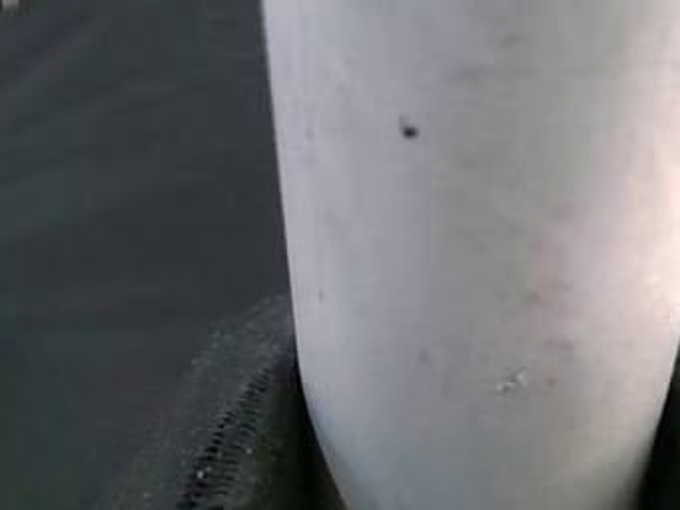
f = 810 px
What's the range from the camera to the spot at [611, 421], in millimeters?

Estimated at 63 millimeters.

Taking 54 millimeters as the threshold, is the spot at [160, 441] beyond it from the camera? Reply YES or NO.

YES.

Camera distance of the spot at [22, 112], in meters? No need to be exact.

About 0.36 meters from the camera.

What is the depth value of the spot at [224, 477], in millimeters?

About 64 millimeters from the camera.

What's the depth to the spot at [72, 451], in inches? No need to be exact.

It's about 8 inches away.

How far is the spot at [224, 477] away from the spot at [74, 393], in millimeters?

That's roughly 172 millimeters.

